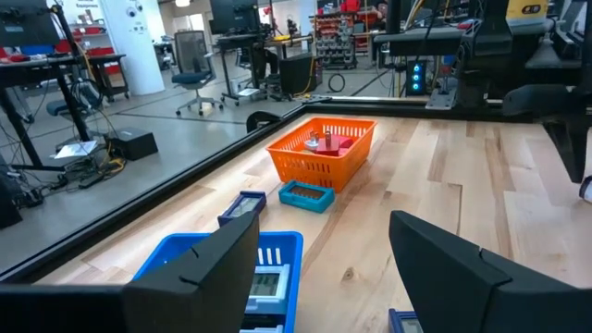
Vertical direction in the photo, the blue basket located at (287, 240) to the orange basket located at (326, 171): up.
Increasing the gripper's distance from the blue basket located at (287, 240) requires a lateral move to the right.
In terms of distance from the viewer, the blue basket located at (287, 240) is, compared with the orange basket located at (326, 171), closer.
